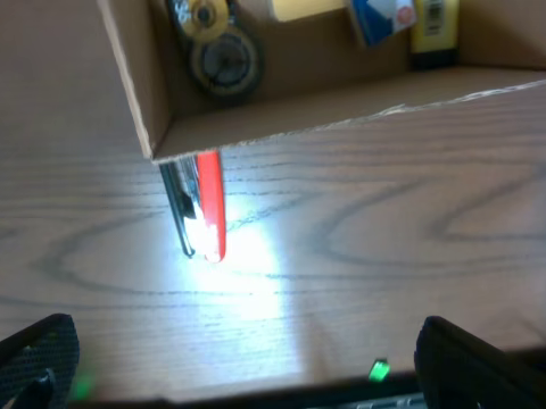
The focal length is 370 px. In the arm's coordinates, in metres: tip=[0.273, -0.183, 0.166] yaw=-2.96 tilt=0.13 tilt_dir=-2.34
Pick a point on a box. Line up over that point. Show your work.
Box: pixel (353, 80)
Going straight down, the gripper lands at: (216, 168)
Offset right in the image ≈ 0.091 m
Offset up in the image ≈ 0.053 m
Image right, in the arm's axes = (cos(yaw), sin(yaw)) = (cos(-2.96), sin(-2.96)) = (-0.984, -0.181)
Image up, in the arm's axes = (-sin(yaw), cos(yaw)) = (0.181, -0.984)
Move = offset right · image right + offset up · image up = 0.091 · (-0.984, -0.181) + 0.053 · (0.181, -0.984) = (-0.080, -0.069) m
Target = tip + move = (0.273, -0.183) + (-0.080, -0.069) = (0.193, -0.252) m
Length of the move = √((-0.080)² + (-0.069)²) = 0.106 m
Lined up to begin with (within 0.02 m)? 0.106 ≥ 0.02, so no
